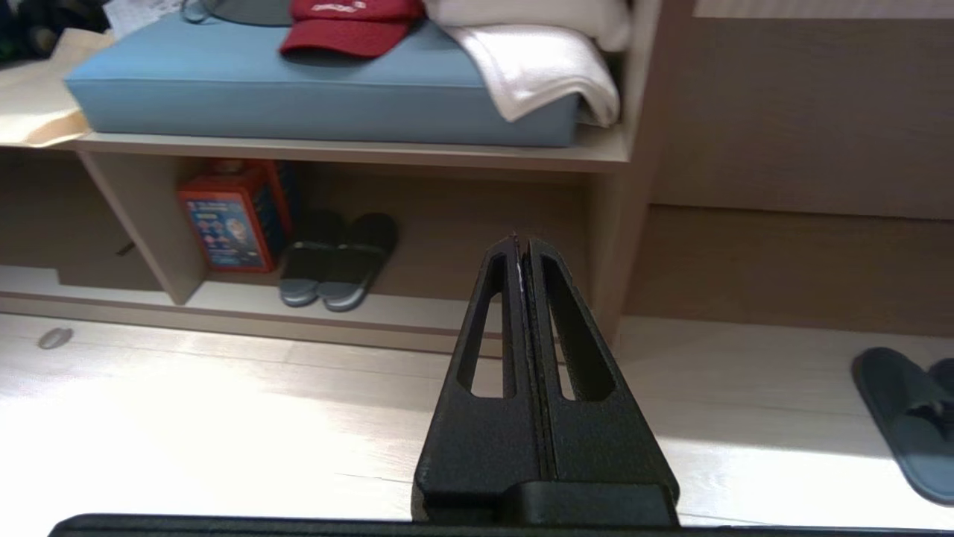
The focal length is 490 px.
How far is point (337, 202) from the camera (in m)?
1.164
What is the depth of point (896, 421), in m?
0.782
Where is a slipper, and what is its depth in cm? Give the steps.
Pixel: (362, 254)
Opposite edges: (337, 250), (378, 273)
Apparent size = √((378 − 337)² + (273 − 250)²) = 47 px
Actual size ≈ 10.0 cm
Distance from the camera = focal length × actual size / apparent size = 490 × 10.0 / 47 = 104.3 cm
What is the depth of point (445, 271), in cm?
98.9
